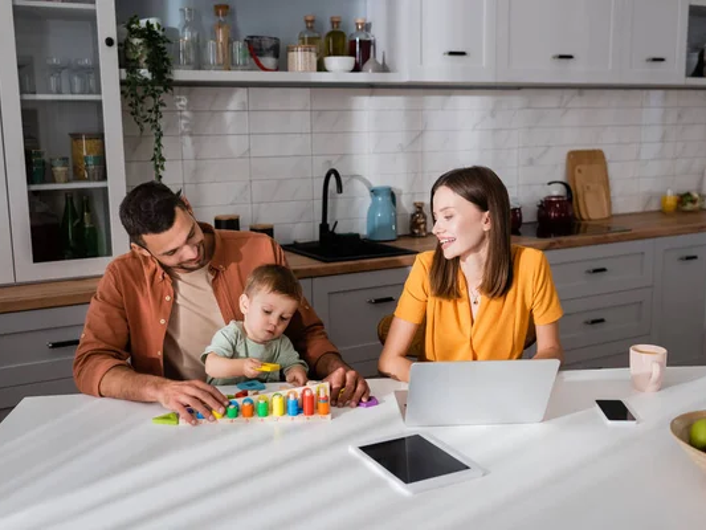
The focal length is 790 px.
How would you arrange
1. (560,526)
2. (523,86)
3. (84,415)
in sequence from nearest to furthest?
(560,526), (84,415), (523,86)

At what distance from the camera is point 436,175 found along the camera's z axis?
13.1 feet

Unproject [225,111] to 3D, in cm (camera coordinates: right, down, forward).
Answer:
(-56, -67, 344)

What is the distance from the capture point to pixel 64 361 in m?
2.74

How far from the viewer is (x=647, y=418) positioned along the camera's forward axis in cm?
161

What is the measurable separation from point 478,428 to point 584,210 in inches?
121

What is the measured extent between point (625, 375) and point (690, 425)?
47 cm

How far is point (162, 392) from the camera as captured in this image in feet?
5.41

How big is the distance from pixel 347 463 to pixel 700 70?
4.03 meters

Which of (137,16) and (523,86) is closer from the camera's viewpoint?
(137,16)

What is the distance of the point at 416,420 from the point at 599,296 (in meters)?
2.52

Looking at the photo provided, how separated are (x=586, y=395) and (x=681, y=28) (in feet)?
10.3

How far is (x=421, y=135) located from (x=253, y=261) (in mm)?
1963

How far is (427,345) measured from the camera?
7.11 feet

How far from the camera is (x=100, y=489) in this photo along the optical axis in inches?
51.2

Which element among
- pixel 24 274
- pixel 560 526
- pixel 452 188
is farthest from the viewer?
pixel 24 274

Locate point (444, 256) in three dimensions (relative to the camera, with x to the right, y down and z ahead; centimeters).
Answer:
(24, -2, 205)

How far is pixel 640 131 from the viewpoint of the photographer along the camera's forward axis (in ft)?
15.2

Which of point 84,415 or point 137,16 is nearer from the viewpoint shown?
point 84,415

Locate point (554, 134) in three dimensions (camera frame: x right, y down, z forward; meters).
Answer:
(1.11, -0.72, 4.33)

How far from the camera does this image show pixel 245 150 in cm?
350

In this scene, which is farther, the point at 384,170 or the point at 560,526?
the point at 384,170

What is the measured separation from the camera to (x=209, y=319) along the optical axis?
6.92 feet
